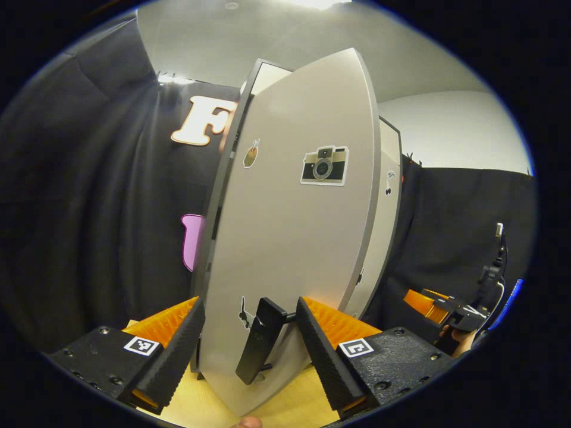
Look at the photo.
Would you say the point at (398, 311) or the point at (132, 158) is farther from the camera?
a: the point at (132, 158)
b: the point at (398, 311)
b
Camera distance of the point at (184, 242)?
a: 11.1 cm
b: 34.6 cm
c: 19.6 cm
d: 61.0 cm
d
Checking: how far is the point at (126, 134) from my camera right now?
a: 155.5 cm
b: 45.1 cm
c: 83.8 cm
b
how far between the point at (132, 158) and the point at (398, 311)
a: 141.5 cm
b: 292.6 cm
a
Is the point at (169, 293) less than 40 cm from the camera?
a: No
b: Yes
a
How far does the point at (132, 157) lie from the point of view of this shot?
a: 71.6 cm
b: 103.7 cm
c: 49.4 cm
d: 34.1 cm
c
